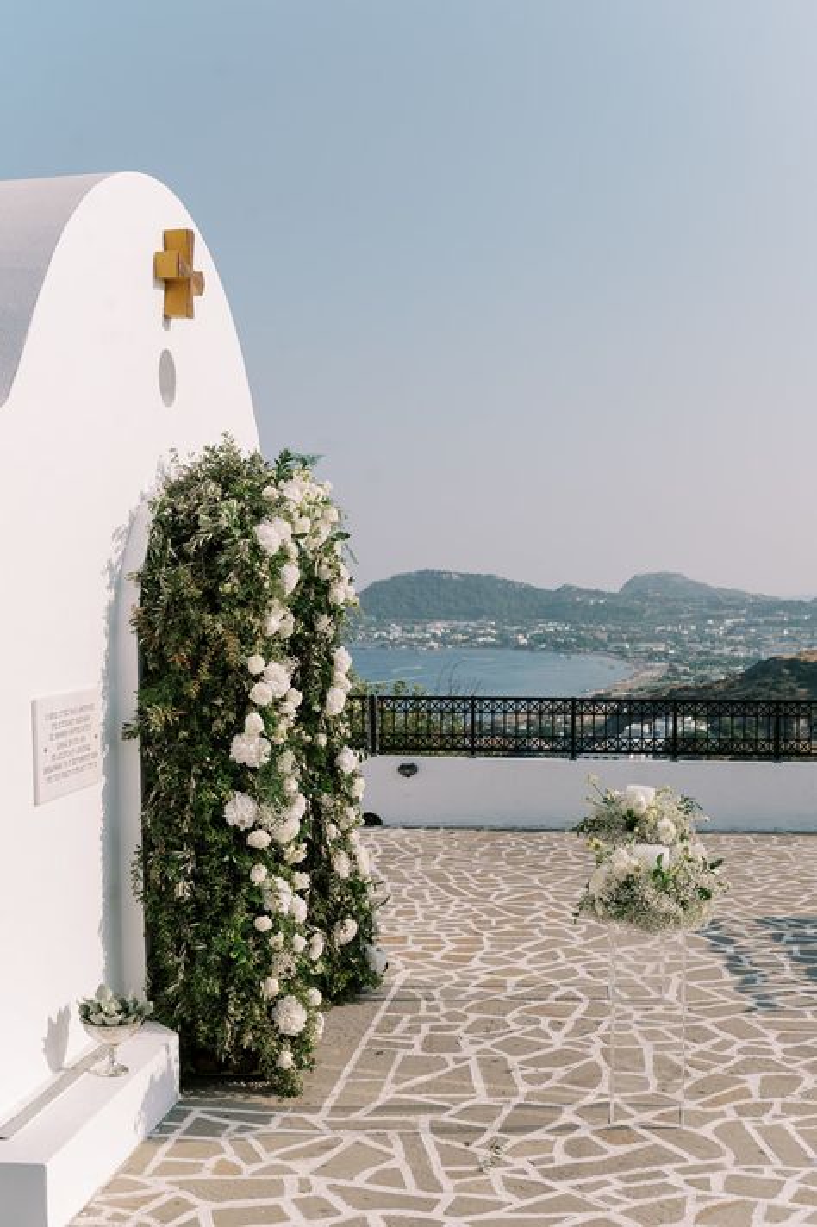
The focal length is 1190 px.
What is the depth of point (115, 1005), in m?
5.98
